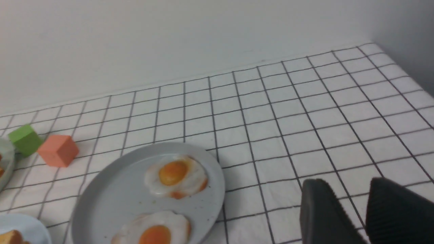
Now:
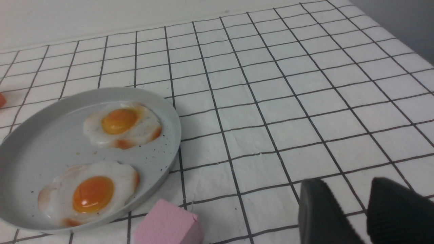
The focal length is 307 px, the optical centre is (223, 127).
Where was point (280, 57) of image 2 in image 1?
[311, 109]
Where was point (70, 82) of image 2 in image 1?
[130, 133]
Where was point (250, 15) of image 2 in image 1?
[284, 64]
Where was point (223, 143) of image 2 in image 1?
[260, 195]
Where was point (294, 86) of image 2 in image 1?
[324, 140]
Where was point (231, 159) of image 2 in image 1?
[267, 211]
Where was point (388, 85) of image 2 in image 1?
[413, 140]
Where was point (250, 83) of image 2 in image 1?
[284, 136]
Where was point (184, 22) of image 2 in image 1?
[225, 72]
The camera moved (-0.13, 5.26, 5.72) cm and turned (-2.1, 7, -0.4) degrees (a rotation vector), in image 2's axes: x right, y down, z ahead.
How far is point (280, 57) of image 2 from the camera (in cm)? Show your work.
Same point in image 1: (311, 109)
Lens distortion: small
Corrected for the turn = (311, 109) rotated by (2.1, -7, 0.4) degrees = (272, 99)
Shift in y = 99 - 57 = 42 px
Pixels from centre = 99 - 127 = -28 px
Depth = (focal length × move down - pixels from centre × move ahead) / shift = (307 × 5.26 - (-28) × 5.72) / 42 = (1614.82 - (-160.16)) / 42 = 1774.98 / 42 = 42.3 cm
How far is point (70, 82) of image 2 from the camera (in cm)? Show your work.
Same point in image 1: (130, 133)
Lens distortion: small
Corrected for the turn = (130, 133) rotated by (2.1, -7, 0.4) degrees = (87, 121)
Shift in y = 121 - 82 = 39 px
Pixels from centre = 121 - 127 = -6 px
Depth = (focal length × move down - pixels from centre × move ahead) / shift = (307 × 5.26 - (-6) × 5.72) / 39 = (1614.82 - (-34.32)) / 39 = 1649.14 / 39 = 42.3 cm
